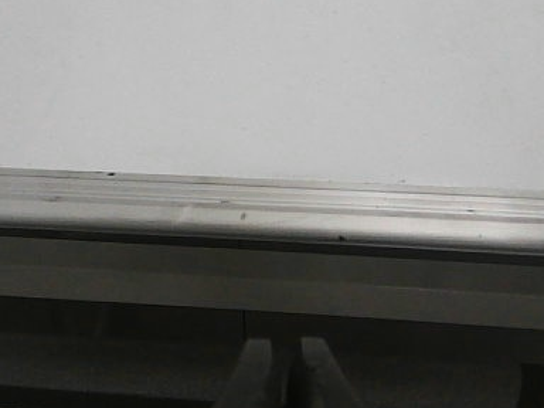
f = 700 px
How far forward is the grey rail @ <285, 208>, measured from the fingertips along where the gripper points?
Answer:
0.124 meters
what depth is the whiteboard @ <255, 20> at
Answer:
0.243 meters
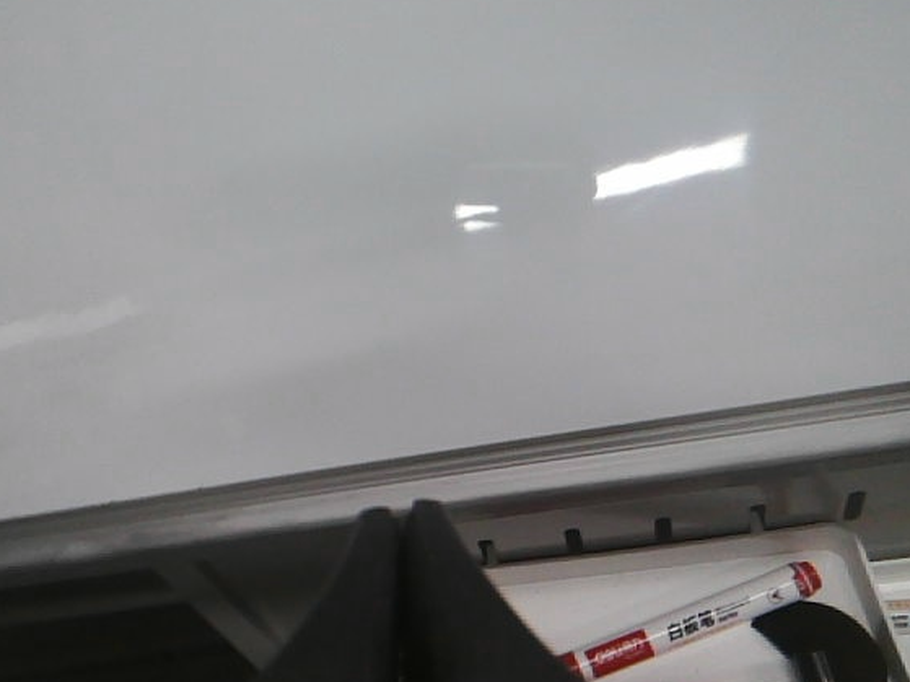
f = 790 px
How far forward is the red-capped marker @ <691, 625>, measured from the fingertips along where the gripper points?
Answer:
0.189 meters
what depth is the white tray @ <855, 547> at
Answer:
0.348 meters
